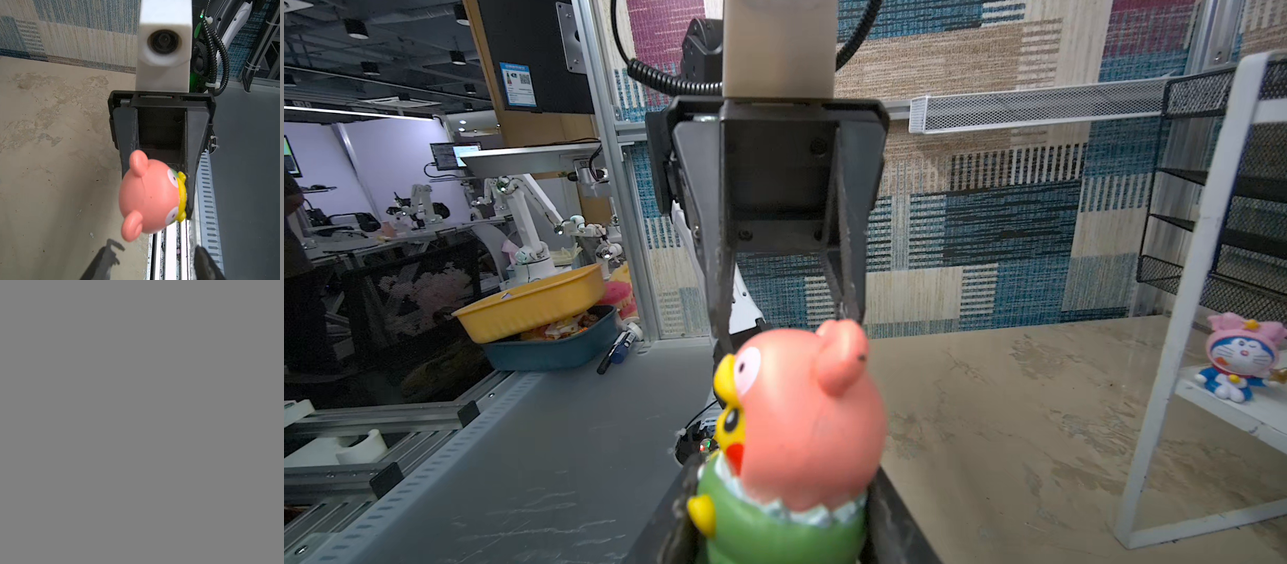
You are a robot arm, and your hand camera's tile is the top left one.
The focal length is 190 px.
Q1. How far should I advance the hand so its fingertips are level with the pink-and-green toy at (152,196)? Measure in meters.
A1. For the fingertips to be even with the pink-and-green toy at (152,196), the arm must advance 0.020m.

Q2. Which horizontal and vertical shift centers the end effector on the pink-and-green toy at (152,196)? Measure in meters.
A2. Depth aside, aligning with the pink-and-green toy at (152,196) needs a move of 0.000m to the left and 0.020m up.

